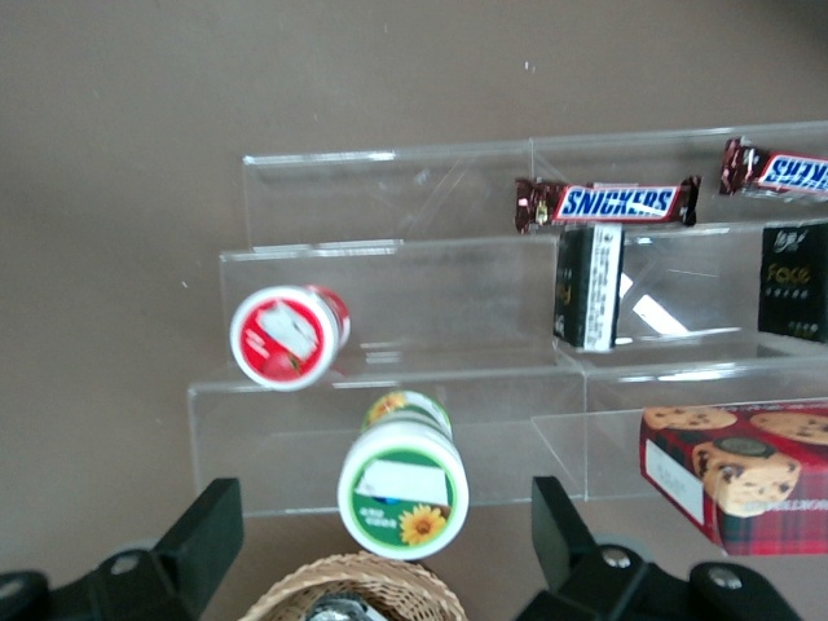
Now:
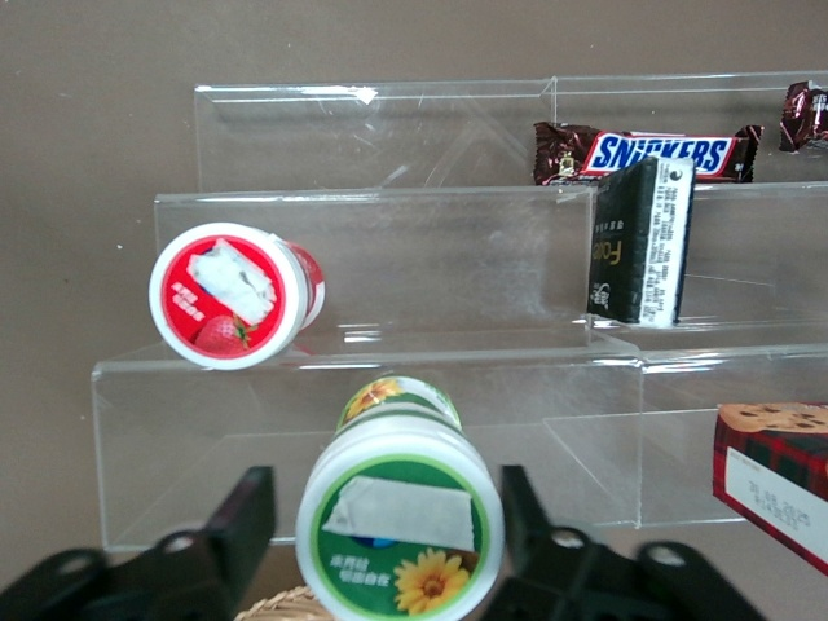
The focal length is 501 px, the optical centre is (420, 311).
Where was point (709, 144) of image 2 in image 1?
[657, 193]
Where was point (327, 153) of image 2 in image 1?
[348, 204]
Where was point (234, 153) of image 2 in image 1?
[274, 207]
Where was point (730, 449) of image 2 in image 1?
[648, 440]
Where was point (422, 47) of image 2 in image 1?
[423, 115]
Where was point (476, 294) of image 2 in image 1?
[467, 322]
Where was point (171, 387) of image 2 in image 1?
[242, 401]
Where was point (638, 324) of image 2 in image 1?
[583, 348]
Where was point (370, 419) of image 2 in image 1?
[383, 424]
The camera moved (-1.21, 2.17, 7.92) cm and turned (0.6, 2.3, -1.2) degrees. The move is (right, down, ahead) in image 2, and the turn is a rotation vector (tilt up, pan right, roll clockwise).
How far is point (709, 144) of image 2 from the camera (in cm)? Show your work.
In image 1: (657, 193)
Lens distortion: small
Without the rotation = (657, 193) rotated by (-0.6, -2.3, 1.2) degrees = (635, 205)
Disparity in x = 635 - 709 = -74 px
Pixels from centre = 635 - 420 = 215 px
Depth = (focal length * move right - pixels from centre * move ahead) / disparity = (501 * (-1.21) - 215 * 7.92) / (-74) = (-606.21 - 1702.8) / (-74) = -2309.01 / (-74) = 31.2 cm
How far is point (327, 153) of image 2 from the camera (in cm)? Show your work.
In image 1: (348, 204)
Lens distortion: small
Without the rotation = (348, 204) rotated by (-0.6, -2.3, 1.2) degrees = (330, 207)
Disparity in y = 207 - 153 = 54 px
Pixels from centre = 207 - 311 = -104 px
Depth = (focal length * move down - pixels from centre * move ahead) / disparity = (501 * 2.17 - (-104) * 7.92) / 54 = (1087.17 - (-823.68)) / 54 = 1910.85 / 54 = 35.4 cm
